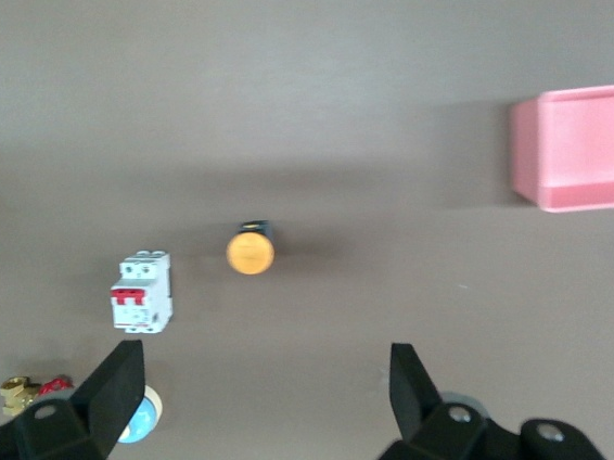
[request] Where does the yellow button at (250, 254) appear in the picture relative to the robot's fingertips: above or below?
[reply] The yellow button at (250, 254) appears above the robot's fingertips in the picture.
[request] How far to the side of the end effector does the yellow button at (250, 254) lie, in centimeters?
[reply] It's 3.2 cm to the left.
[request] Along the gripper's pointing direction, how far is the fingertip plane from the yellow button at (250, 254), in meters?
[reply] 0.221 m along the approach axis.
